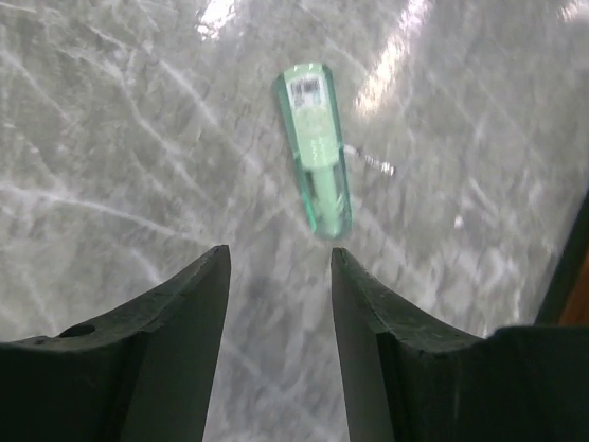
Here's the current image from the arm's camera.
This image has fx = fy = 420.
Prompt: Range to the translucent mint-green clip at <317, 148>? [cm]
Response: around 20.0 centimeters

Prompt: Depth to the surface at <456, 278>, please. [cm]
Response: around 23.0 centimeters

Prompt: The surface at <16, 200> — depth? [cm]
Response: around 21.6 centimeters

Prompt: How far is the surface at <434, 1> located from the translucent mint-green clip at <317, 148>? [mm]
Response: around 92 millimeters

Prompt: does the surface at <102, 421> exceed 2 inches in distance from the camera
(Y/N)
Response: Y

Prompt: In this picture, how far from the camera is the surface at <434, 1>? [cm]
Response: around 19.7 centimeters

